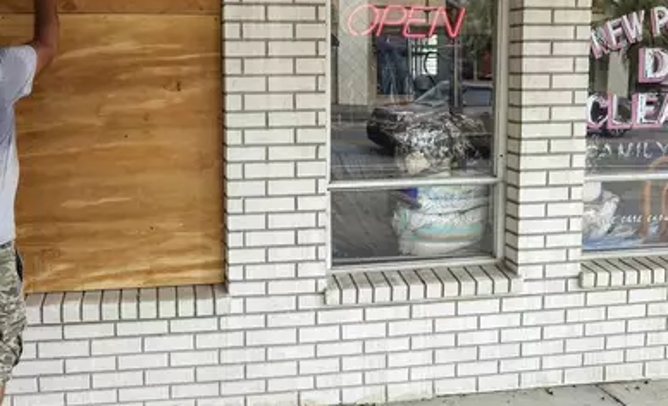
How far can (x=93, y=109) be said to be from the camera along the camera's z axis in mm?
3743

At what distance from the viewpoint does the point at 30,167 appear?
3.73m

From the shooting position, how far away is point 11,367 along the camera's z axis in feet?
10.7

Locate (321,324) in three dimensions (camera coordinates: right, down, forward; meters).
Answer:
(-0.06, 0.59, 4.07)

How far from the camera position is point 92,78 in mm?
3712

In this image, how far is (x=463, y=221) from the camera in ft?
14.7

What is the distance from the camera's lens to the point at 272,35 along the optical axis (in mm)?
3793

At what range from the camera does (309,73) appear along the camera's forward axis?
386cm

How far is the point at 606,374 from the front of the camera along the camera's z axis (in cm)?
454

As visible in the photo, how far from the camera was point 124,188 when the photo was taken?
151 inches

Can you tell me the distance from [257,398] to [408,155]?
1458 millimetres

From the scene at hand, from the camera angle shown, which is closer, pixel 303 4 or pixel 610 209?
pixel 303 4

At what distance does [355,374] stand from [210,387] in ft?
2.34

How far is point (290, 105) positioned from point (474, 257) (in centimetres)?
135

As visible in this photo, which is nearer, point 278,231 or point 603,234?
point 278,231

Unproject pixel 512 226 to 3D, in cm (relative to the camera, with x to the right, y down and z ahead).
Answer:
(91, 12, 433)

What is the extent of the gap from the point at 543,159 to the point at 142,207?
1999 millimetres

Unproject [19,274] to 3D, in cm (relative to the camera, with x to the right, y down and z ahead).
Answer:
(-126, 29, 330)

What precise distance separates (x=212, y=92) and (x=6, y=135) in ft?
3.34

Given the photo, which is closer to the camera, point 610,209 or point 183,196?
point 183,196

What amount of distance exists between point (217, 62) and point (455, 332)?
5.88ft
